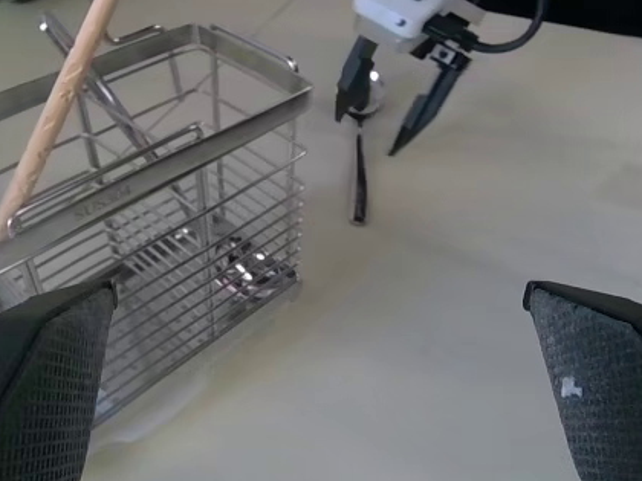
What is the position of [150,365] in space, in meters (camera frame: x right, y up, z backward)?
(-0.086, -0.063, -0.298)

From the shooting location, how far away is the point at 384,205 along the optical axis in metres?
0.407

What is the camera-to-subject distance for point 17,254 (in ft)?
0.599

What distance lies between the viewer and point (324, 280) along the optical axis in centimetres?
35.4

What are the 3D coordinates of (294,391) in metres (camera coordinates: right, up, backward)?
(-0.013, -0.074, -0.297)

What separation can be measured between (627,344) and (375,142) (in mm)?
389

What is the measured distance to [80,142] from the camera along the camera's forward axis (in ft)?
1.392

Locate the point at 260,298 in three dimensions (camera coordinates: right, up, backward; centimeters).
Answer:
(-3.3, -3.1, -32.5)

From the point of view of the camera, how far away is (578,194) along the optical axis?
435mm

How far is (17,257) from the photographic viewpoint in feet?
0.600

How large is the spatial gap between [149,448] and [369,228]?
192 mm

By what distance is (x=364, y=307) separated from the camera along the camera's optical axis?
1.120 feet

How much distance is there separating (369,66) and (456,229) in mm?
141

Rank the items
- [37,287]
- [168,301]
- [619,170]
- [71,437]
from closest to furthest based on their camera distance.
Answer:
[71,437], [37,287], [168,301], [619,170]

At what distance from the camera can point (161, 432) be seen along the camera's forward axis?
274mm

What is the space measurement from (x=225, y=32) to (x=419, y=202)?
183 mm

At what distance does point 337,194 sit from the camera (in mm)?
411

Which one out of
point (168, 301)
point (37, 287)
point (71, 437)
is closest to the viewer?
point (71, 437)

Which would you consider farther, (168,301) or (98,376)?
(168,301)

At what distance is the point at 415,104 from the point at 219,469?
0.276 m

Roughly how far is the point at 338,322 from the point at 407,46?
0.581ft

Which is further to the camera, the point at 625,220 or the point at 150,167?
the point at 625,220

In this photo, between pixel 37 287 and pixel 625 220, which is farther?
pixel 625 220
